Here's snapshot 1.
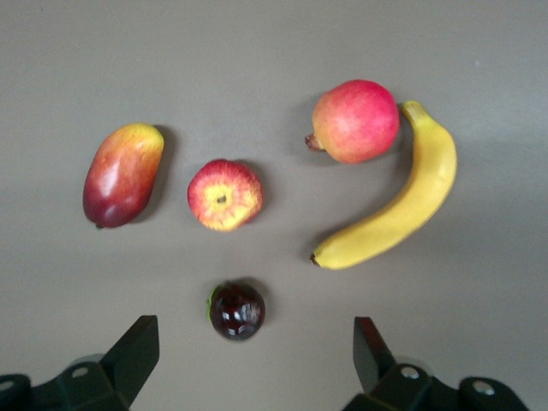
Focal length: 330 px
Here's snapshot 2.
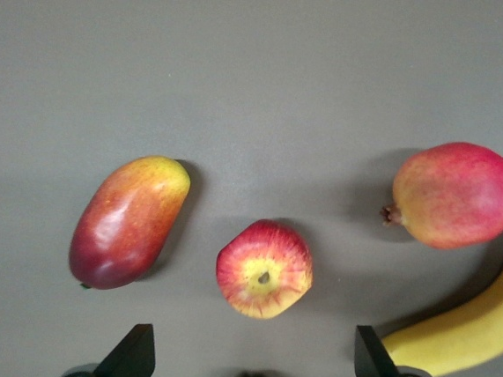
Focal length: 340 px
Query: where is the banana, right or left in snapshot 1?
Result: right
